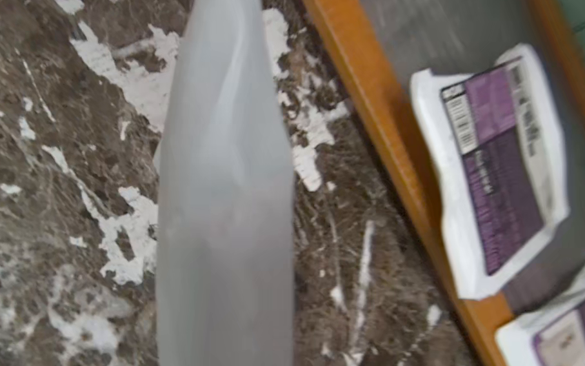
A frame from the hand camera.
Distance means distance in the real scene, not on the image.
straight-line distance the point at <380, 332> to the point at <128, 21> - 6.8 inches
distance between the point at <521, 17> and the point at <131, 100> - 11.0 inches
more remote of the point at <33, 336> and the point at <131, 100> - the point at <131, 100>
